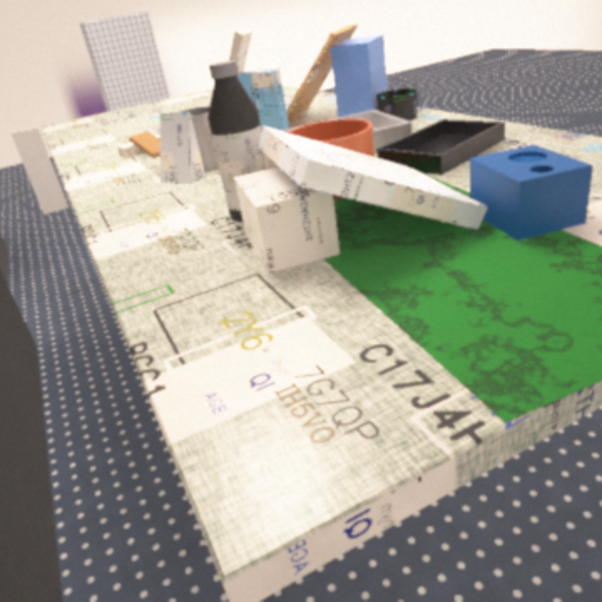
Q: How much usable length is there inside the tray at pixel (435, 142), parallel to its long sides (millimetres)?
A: Approx. 150 mm
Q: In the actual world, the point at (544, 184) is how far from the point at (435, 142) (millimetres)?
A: Approx. 338 mm
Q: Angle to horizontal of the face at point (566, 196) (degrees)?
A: Approx. 90 degrees
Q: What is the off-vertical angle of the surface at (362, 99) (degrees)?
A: Approx. 0 degrees
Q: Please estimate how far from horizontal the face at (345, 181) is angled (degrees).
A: Approx. 90 degrees
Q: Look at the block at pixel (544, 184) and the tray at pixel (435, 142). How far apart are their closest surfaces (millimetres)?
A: Approx. 119 mm
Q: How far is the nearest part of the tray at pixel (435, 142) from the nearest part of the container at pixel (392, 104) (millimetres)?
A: Approx. 126 mm
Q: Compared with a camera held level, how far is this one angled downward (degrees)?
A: Approx. 30 degrees
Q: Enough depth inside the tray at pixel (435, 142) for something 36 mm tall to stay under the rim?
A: No
